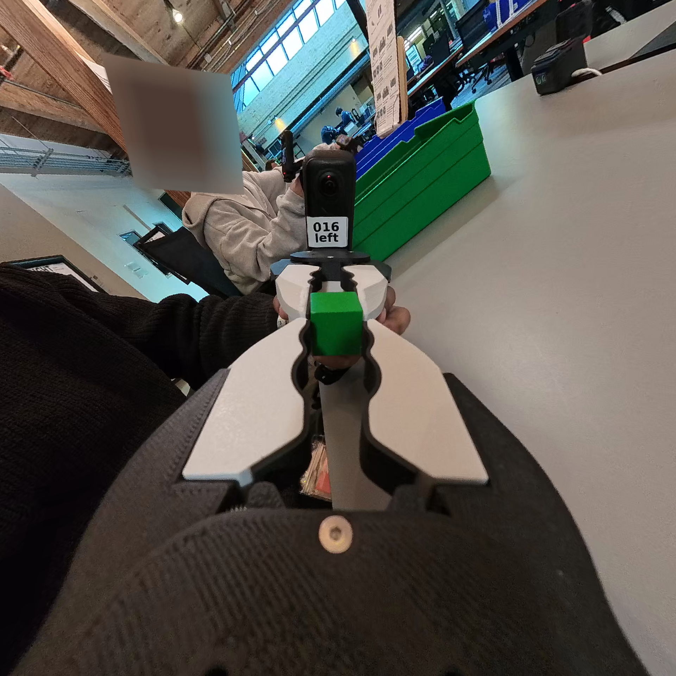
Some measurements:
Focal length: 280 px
Camera distance of the grey table at (548, 292), in cm? Round it. Answer in a sentence.
=> Along the camera's viewing axis, the grey table at (548, 292) is 22 cm out.
Depth to the spot at (351, 669), please. Report lengths in cm. Round it. Answer in a sentence.
=> The estimated depth of the spot at (351, 669) from the camera is 4 cm.
Judging by depth only, is the spot at (27, 114) nearer to the viewer than the spot at (582, 525)?
=> no
Depth to the spot at (72, 58), please. Report lengths in cm. Round it. Answer in a sentence.
=> The spot at (72, 58) is at a depth of 135 cm.
How far away from the viewer does the spot at (301, 510) sit, in cm? Round it. Answer in a sentence.
=> The spot at (301, 510) is at a depth of 5 cm.
